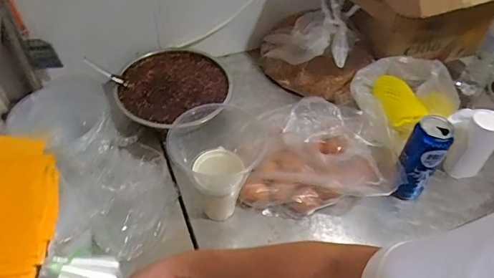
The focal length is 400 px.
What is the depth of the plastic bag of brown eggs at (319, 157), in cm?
74.0
